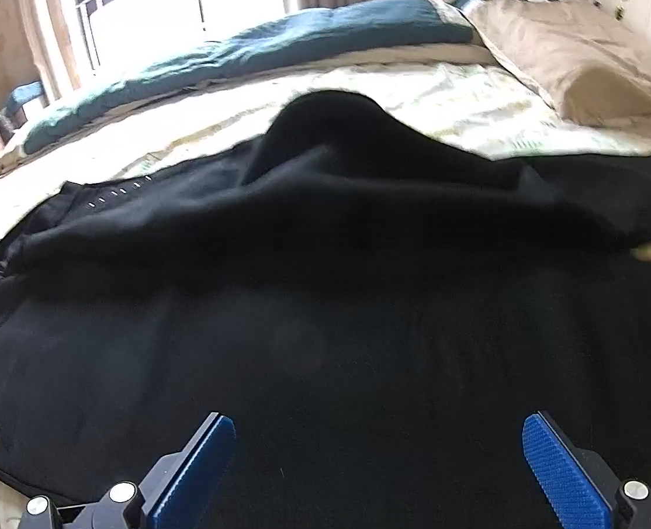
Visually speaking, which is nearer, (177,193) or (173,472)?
(173,472)

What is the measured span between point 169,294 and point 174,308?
13mm

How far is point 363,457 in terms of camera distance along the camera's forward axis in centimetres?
11.7

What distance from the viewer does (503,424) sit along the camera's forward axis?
11.3 centimetres

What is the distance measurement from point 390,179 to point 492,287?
0.09 meters

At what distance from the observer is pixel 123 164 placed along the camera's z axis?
434 mm

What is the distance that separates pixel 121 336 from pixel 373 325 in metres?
0.15

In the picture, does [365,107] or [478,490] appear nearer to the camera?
[478,490]

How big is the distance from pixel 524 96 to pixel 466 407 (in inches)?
18.66

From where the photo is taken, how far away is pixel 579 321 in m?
0.14

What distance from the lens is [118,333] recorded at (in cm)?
18.6

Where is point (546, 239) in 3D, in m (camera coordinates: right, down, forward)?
(0.124, -0.018, 0.175)

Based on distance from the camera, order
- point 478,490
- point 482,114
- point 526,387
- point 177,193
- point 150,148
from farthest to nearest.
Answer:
1. point 150,148
2. point 482,114
3. point 177,193
4. point 526,387
5. point 478,490

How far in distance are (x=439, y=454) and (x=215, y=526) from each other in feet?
0.30

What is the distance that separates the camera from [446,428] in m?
0.12

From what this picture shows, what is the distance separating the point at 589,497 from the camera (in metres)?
0.05

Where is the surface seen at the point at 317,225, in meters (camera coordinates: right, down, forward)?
(-0.005, -0.021, 0.191)

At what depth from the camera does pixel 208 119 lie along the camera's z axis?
0.51 m

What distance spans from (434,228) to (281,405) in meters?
0.12

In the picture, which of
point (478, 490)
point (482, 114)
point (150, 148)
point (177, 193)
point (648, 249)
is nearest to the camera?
point (478, 490)

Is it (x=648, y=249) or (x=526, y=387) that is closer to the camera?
(x=526, y=387)

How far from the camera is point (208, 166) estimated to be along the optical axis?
0.31 m

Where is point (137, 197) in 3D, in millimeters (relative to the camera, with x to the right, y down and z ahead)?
(-186, -70, 312)
